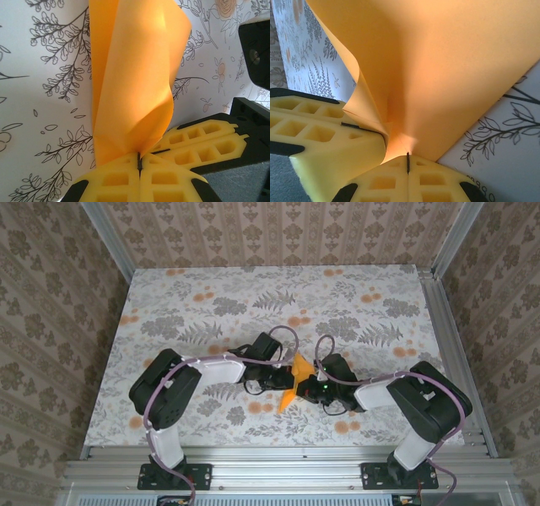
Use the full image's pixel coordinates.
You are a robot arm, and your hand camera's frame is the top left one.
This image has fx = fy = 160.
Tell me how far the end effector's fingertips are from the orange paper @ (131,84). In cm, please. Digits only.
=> 4.7
